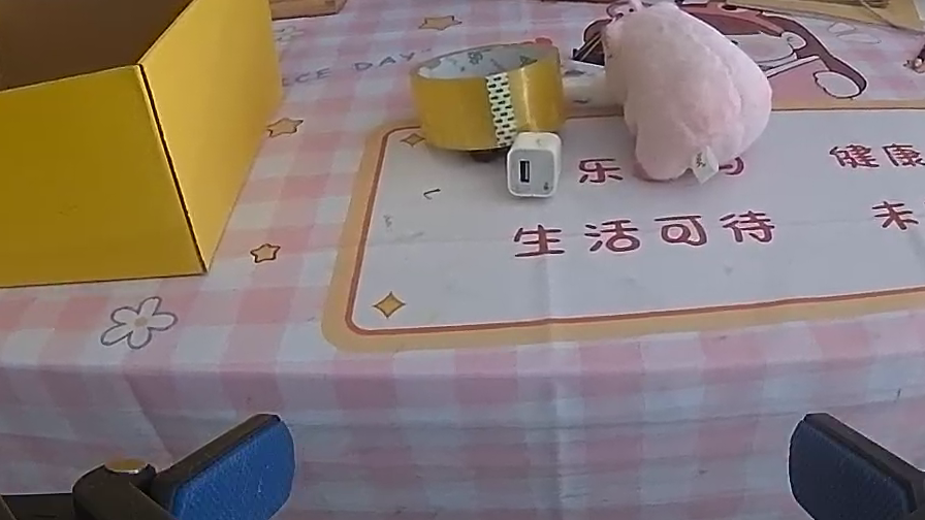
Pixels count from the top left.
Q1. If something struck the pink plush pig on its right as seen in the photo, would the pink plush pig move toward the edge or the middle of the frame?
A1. the middle

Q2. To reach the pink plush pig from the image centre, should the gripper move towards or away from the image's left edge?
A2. away from

